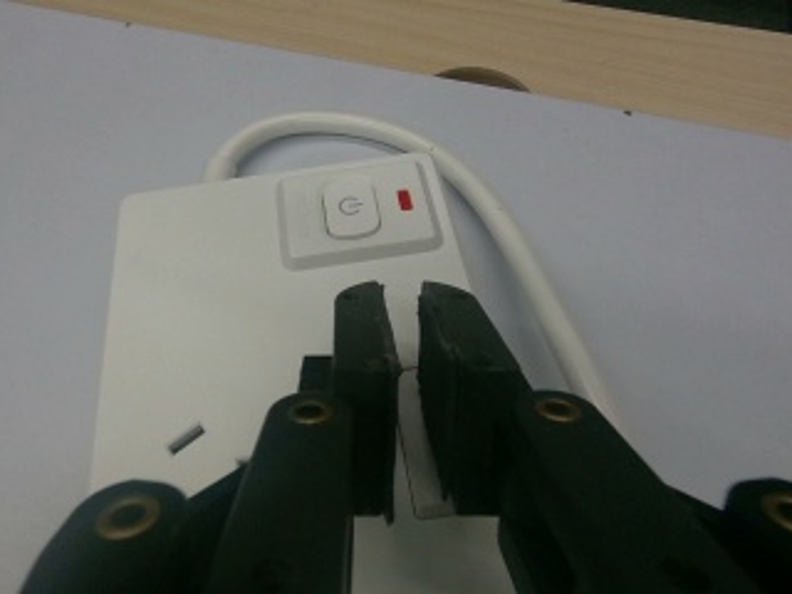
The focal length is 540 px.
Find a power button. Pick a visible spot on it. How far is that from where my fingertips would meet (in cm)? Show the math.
Where the fingertips would meet: at (395, 327), depth: about 11.2 cm
Power button: at (347, 194), depth: about 13.5 cm
Ahead = object depth - fingertip depth = 13.5 - 11.2 = 2.3 cm
Right of the fingertips: about -1.0 cm
Down from the fingertips: about -3.2 cm
Distance = sqrt(ahead^2 + right^2 + down^2) = sqrt(2.3^2 + (-1.0)^2 + (-3.2)^2) = 4.1 cm
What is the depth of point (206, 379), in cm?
11.5
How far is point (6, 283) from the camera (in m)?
0.162
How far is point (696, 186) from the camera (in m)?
0.163
